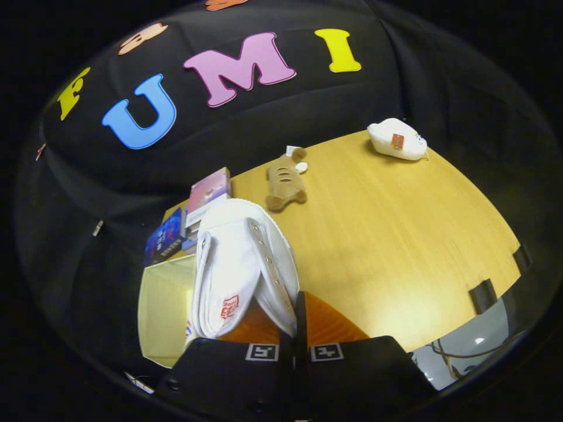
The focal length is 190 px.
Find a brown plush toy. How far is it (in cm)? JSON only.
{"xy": [286, 183], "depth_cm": 53.5}
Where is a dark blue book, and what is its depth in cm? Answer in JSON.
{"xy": [166, 239], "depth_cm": 55.8}
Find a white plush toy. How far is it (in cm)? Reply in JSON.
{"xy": [398, 141], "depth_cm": 43.6}
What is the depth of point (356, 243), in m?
0.409
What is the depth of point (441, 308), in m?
0.240
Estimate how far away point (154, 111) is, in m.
0.469
